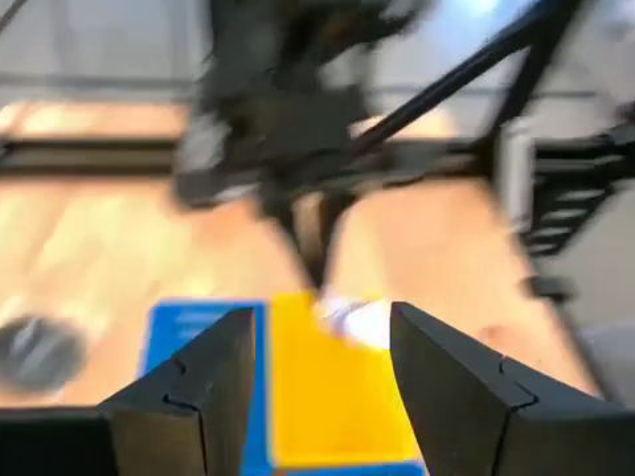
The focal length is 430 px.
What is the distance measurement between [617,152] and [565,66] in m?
2.39

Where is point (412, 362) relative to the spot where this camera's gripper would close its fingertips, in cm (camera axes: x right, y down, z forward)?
(2.0, 0.6, -1.7)

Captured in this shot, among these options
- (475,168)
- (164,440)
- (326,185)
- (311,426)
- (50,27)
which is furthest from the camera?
(50,27)

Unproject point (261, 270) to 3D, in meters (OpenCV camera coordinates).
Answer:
(-0.067, 0.038, 0.500)

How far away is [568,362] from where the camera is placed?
18.50 inches

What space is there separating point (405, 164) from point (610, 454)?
25.4 centimetres

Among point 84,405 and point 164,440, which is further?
point 84,405

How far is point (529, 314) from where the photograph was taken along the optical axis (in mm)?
505

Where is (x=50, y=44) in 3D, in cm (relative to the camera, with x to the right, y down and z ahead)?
(-155.6, -113.4, 236.6)

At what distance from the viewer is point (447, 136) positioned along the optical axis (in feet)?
2.26

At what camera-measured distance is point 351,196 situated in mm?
281

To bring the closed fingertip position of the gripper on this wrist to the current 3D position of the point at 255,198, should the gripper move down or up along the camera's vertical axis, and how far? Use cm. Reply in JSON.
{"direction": "up", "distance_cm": 4.5}

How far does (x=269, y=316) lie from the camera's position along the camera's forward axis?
15.76 inches

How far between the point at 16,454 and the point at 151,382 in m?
0.03

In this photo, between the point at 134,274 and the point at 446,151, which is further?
the point at 446,151

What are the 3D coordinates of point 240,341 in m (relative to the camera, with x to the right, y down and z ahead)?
(-0.015, 0.020, 0.083)

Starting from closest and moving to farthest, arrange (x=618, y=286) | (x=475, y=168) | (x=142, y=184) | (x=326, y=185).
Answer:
(x=326, y=185) → (x=142, y=184) → (x=475, y=168) → (x=618, y=286)

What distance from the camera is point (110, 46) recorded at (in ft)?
7.91

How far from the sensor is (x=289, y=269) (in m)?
0.51

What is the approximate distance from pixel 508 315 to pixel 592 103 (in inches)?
94.75

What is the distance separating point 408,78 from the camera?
7.923ft

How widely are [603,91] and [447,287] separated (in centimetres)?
259.0

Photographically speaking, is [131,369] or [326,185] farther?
[131,369]

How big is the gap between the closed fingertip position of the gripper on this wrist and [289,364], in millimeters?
279

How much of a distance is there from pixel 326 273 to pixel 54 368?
11.34 inches

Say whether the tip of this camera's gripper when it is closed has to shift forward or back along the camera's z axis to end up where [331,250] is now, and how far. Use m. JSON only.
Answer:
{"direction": "forward", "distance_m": 0.180}

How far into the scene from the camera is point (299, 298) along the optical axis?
0.42m
